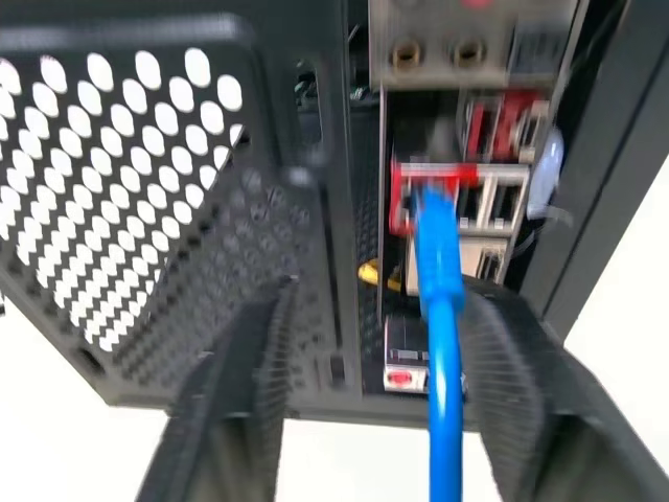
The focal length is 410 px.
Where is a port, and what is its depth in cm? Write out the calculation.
Location: (507, 196)
Opposite edges: (500, 227), (509, 185)
Size in the image = sqrt((509 - 500)^2 + (227 - 185)^2) = 43 px
Physical size: about 1.1 cm
Depth = focal length * physical size / size in the image = 410 * 1.1 / 43 = 10.5 cm
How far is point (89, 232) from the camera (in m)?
0.140
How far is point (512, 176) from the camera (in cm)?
9.9
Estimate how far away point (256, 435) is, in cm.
6.0
